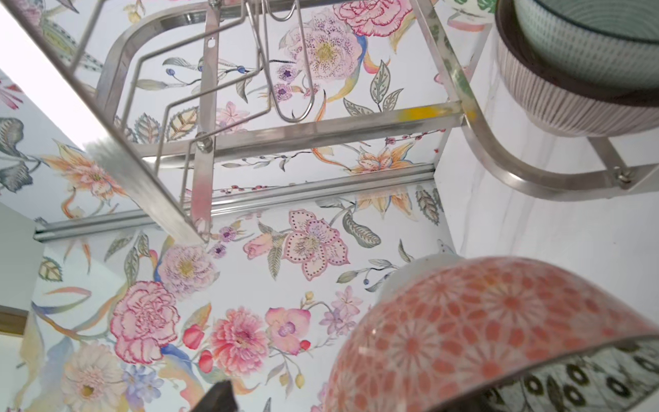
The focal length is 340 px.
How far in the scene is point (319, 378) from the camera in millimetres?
680

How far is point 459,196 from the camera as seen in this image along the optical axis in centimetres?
65.0

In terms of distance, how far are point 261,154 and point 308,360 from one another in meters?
0.56

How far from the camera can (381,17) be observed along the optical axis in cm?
49.1

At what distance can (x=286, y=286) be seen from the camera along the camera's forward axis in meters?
0.76

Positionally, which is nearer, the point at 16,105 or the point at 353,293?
the point at 16,105

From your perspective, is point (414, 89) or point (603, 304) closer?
point (603, 304)

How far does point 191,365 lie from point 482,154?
70.5 centimetres

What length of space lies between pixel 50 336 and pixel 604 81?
984 mm

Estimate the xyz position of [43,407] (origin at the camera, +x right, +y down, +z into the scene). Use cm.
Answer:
(-56.3, 37.2, 68.6)

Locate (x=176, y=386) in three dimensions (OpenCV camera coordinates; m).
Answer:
(-0.305, 0.337, 0.689)

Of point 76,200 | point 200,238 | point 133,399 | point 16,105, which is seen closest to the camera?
point 200,238

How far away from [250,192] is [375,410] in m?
0.77

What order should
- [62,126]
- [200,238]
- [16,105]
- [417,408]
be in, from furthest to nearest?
[16,105], [200,238], [62,126], [417,408]

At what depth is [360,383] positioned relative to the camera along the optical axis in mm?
90

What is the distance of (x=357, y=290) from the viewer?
747 millimetres

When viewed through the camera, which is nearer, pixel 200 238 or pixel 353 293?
pixel 200 238

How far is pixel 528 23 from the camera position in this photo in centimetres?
15.6

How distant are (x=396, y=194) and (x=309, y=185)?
0.708 ft

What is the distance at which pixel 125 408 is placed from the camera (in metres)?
0.68

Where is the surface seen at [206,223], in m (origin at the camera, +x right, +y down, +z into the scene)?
(-0.068, 0.009, 0.191)

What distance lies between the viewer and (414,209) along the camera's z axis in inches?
32.27
